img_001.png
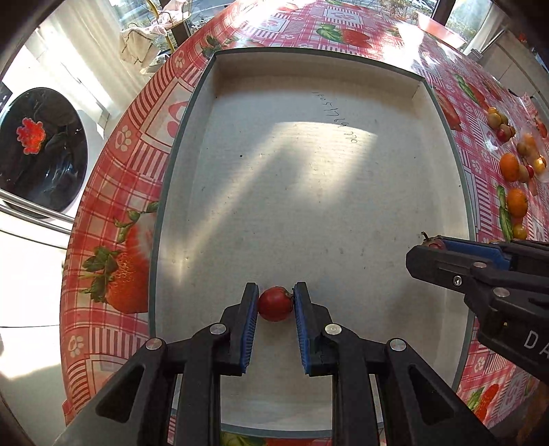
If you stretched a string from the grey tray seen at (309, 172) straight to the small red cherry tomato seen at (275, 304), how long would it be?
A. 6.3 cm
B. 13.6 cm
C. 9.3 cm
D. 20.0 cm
C
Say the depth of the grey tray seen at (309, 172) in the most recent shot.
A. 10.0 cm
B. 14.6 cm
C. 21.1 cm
B
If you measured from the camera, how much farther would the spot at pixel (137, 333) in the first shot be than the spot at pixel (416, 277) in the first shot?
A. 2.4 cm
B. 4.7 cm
A
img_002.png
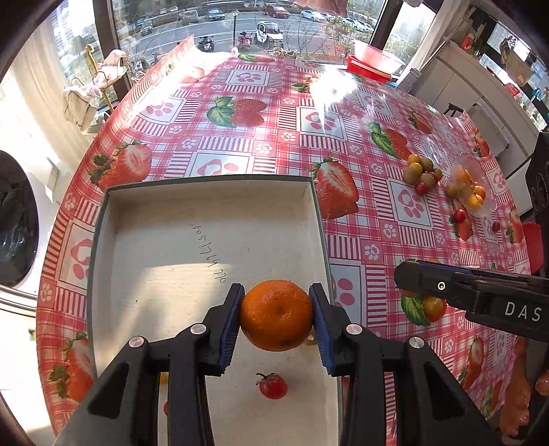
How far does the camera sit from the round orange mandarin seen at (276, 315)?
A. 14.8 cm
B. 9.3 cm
B
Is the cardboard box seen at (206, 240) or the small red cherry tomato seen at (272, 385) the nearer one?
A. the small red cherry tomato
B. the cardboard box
A
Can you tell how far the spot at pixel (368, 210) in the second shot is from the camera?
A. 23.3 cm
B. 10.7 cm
A
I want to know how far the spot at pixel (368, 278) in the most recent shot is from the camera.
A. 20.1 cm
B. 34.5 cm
A
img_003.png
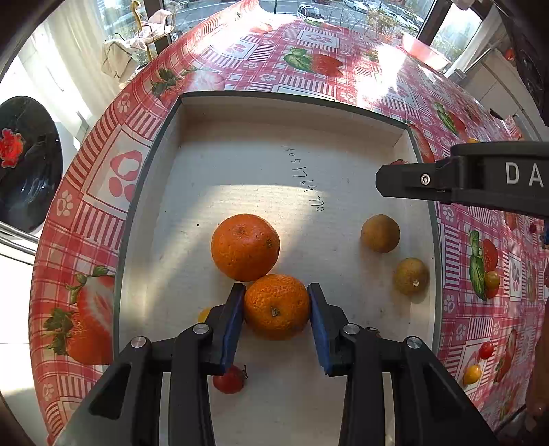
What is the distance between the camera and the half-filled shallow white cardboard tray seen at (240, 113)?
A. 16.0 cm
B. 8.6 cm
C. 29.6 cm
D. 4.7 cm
A
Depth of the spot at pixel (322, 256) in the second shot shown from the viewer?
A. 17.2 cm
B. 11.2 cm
A
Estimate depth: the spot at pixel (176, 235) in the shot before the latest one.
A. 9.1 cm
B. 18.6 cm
B
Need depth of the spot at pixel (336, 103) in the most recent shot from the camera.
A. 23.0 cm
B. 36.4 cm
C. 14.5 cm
C
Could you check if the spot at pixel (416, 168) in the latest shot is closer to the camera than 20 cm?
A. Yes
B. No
A
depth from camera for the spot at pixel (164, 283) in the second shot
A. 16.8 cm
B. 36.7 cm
A
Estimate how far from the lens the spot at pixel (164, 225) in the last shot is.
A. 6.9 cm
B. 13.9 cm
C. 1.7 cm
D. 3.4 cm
B
